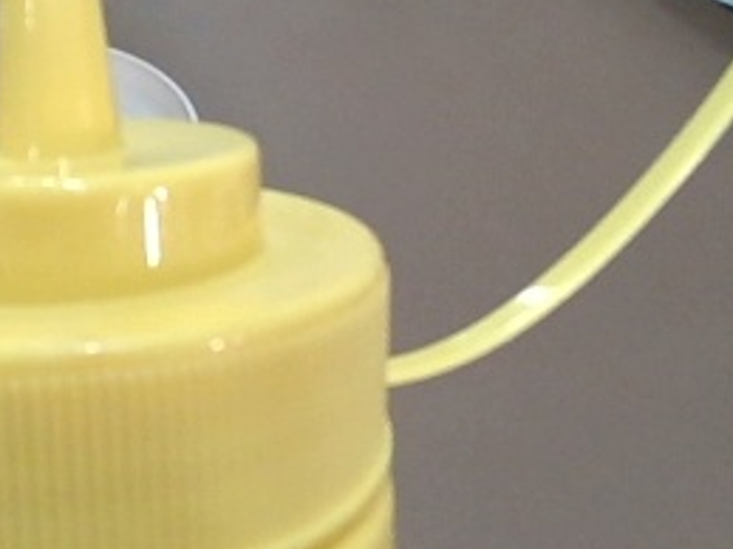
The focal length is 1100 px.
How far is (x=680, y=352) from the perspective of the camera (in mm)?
419

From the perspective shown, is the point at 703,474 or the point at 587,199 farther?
the point at 587,199

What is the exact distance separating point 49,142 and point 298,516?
0.130 ft

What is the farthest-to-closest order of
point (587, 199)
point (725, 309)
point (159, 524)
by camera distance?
1. point (587, 199)
2. point (725, 309)
3. point (159, 524)

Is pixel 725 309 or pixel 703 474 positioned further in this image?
pixel 725 309

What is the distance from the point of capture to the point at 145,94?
50.2cm

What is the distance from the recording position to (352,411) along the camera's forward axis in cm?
9.8

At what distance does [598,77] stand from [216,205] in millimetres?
491

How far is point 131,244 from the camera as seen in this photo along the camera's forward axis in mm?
90

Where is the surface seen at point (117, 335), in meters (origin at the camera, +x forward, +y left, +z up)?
(0.084, 0.019, -0.005)

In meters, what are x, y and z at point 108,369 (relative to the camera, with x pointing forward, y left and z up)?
(0.083, 0.020, -0.007)

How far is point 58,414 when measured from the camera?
0.08 m

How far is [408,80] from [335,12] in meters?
0.08

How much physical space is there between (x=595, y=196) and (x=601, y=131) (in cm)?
5.1

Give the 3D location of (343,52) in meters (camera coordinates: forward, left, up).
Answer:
(0.569, 0.013, 0.116)

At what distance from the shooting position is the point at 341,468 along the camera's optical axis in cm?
9.9

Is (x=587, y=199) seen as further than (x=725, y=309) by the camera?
Yes

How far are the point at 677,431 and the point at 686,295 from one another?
0.07m

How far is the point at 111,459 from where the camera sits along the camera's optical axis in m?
0.09

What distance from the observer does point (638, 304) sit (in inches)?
17.24

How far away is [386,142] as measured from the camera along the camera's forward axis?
51.1 centimetres

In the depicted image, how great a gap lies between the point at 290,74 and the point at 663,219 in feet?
0.63

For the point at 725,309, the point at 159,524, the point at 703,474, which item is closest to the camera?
the point at 159,524
